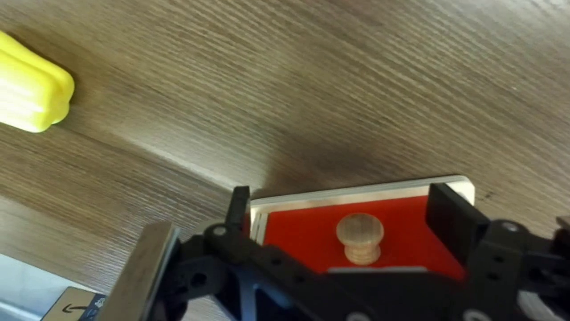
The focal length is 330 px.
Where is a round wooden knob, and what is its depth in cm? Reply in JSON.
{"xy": [360, 234], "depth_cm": 17.0}
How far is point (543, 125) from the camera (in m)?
0.190
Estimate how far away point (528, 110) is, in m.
0.187
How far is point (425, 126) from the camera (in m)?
0.198
